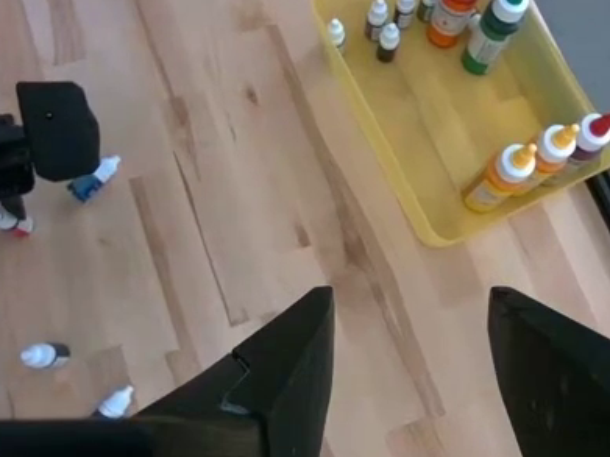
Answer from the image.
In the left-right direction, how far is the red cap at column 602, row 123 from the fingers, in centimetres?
From here, 17.0cm right.
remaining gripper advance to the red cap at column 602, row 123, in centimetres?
30.4cm in the pointing direction.
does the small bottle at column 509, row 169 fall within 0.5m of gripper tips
Yes.
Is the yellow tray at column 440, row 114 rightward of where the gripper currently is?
Yes.
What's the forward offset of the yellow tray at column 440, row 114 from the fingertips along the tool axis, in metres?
0.410m from the fingertips.
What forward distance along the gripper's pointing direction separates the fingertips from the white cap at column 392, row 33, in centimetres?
Still 40.6cm.
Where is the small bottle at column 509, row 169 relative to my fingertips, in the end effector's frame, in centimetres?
You'd move 9.3cm right, 3.9cm down and 28.2cm forward.
